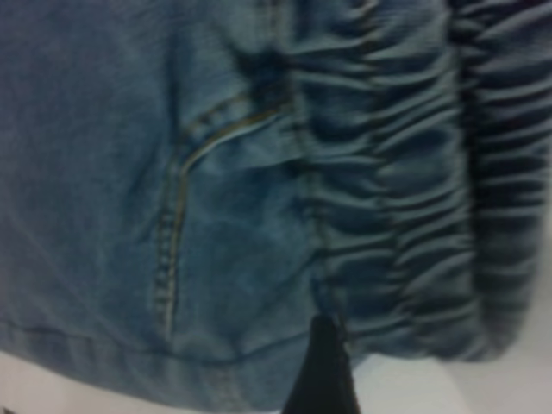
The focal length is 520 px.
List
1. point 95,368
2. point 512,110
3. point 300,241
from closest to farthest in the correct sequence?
point 512,110 < point 300,241 < point 95,368

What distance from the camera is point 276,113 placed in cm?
13.4

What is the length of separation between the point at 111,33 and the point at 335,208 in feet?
0.32

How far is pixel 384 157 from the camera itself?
0.12m

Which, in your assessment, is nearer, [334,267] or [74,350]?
[334,267]

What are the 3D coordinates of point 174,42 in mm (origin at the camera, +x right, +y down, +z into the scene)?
(-28, -48, 150)

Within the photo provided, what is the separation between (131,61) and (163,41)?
0.02m

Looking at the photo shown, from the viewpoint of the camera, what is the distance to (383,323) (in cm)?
13.2

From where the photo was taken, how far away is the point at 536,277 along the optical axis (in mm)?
128

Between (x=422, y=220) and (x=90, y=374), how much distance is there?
17.9 centimetres

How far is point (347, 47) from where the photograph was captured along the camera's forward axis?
11.9 centimetres

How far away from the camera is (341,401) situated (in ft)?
0.29

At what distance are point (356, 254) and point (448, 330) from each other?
0.090 ft

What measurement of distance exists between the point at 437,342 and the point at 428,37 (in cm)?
6.8

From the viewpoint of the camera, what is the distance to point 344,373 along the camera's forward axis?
0.10m

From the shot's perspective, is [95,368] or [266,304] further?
[95,368]

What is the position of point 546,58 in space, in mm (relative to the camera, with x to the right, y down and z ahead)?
(56, -32, 109)

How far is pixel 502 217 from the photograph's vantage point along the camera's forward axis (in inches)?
4.66

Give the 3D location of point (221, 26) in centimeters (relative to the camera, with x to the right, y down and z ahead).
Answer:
(-1.3, -4.8, 13.6)

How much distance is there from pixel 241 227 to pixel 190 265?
31mm

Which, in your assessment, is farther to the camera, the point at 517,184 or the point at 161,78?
the point at 161,78

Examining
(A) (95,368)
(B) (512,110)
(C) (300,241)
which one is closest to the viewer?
(B) (512,110)

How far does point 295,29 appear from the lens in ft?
0.41
